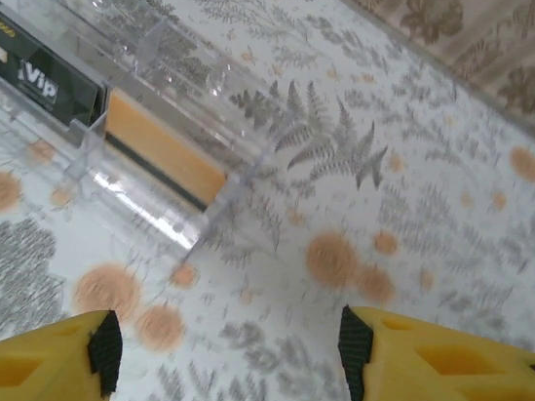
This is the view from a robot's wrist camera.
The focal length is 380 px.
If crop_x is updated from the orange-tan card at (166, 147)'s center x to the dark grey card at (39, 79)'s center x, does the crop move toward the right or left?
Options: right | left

left

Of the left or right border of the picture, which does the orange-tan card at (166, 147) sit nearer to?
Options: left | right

left

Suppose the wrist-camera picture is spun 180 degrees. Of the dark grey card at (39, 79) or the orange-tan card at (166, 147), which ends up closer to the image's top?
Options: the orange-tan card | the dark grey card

the orange-tan card

